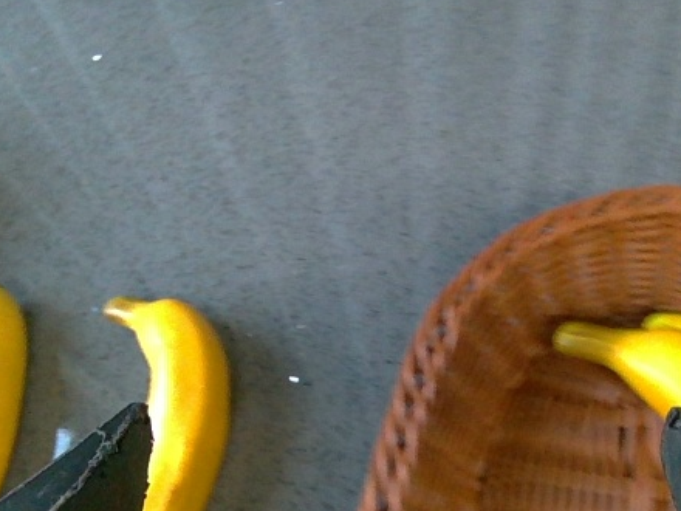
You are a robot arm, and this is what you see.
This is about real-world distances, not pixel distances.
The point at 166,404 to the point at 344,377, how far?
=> 3.5 in
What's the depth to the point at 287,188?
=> 15.0 in
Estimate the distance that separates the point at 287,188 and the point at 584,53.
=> 8.5 in
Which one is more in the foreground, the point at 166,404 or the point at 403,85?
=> The point at 166,404
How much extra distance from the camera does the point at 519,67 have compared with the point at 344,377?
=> 3.8 in
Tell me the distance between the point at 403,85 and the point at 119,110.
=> 7.7 in
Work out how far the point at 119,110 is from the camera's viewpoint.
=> 17.1 in
